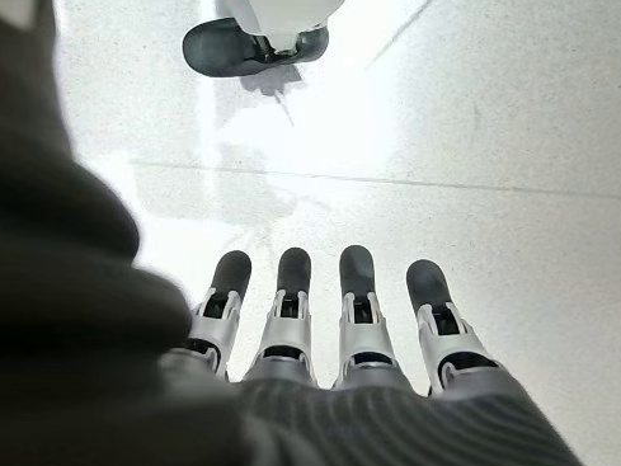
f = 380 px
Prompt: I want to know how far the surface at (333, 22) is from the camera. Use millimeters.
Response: 517 millimeters

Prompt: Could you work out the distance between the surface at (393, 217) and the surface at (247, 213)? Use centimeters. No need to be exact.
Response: 23 centimeters

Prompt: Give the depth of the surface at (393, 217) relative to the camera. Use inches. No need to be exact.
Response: 24 inches

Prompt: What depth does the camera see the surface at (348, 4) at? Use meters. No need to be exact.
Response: 0.51 meters

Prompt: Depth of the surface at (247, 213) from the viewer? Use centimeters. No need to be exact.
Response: 59 centimeters

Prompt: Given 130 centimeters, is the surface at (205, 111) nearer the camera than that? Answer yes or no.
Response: yes

